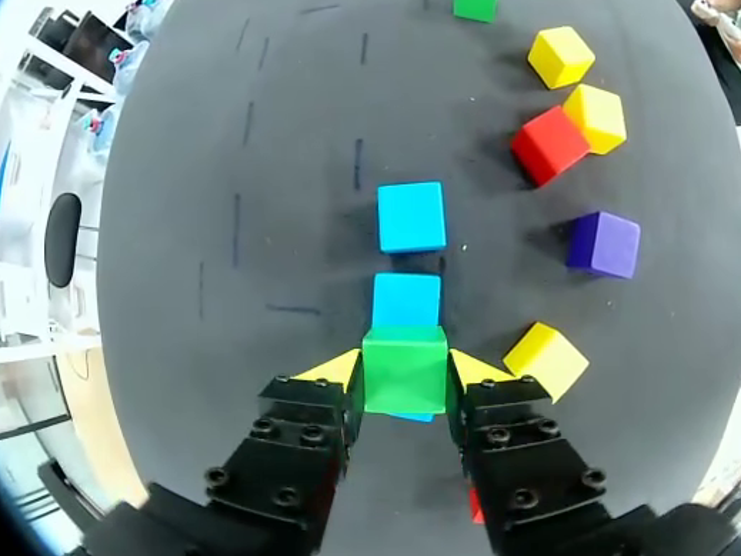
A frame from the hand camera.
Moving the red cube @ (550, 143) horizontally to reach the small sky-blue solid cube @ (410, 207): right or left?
left
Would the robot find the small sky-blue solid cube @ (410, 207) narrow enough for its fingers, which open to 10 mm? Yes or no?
No
